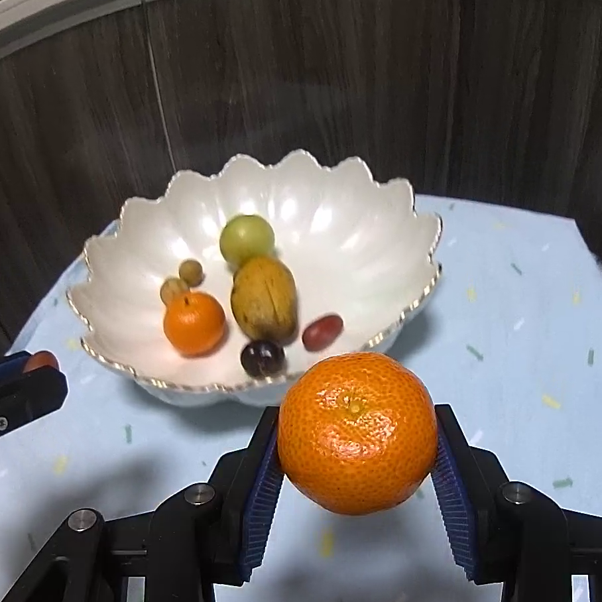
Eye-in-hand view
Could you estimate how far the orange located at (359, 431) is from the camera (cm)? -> roughly 9cm
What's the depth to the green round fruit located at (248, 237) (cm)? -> roughly 32cm
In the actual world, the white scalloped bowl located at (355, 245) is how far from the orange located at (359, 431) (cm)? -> roughly 29cm
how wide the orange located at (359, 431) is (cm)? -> roughly 4cm
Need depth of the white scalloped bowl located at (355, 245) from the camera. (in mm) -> roughly 364mm
